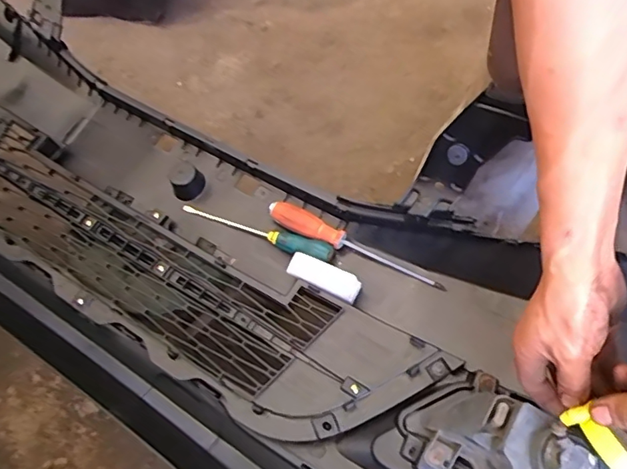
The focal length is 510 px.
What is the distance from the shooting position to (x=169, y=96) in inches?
53.31

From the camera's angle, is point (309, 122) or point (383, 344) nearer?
point (383, 344)

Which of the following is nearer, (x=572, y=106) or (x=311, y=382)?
(x=572, y=106)

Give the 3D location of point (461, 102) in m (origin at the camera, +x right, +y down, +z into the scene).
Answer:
(0.341, -0.306, 1.189)

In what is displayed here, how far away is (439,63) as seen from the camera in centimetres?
130.3

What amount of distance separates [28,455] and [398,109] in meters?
1.043

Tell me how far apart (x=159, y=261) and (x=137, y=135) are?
0.263 metres

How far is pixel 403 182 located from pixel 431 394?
643mm

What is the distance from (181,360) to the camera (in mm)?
640

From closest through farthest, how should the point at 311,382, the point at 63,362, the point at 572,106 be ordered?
the point at 572,106 < the point at 311,382 < the point at 63,362

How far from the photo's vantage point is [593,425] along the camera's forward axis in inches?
15.14

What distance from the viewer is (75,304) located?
2.313 feet

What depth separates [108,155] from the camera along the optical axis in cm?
84.7

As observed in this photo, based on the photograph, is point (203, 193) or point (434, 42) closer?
point (203, 193)

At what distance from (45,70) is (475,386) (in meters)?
0.846

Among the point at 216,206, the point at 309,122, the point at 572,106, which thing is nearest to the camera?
the point at 572,106

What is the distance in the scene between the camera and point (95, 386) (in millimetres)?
667

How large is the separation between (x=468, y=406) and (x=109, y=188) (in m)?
0.624

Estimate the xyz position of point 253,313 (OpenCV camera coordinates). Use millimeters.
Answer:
(-76, 101, 655)

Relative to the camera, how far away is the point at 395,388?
22.86 inches

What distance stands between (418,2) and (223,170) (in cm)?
97.0

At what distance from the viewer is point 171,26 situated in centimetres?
150.3

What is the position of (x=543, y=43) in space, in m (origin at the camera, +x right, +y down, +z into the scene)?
(0.133, -0.111, 0.298)
